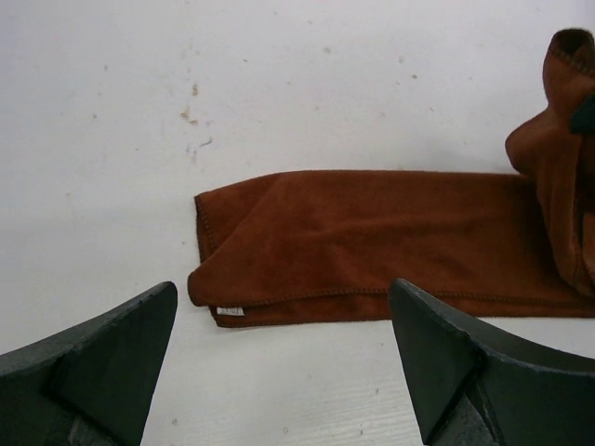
### Which is more close to camera, the surface at (x=162, y=240) or the surface at (x=492, y=413)?
the surface at (x=492, y=413)

### Can you tell how far the surface at (x=152, y=169) is from the camera?
364 mm

### Tell which is farther away: the surface at (x=476, y=359) or the surface at (x=318, y=131).
the surface at (x=318, y=131)

### Along the viewing direction, how far away is the surface at (x=577, y=121)?
215 mm

### What depth does the camera see the surface at (x=398, y=108) at?
413 mm

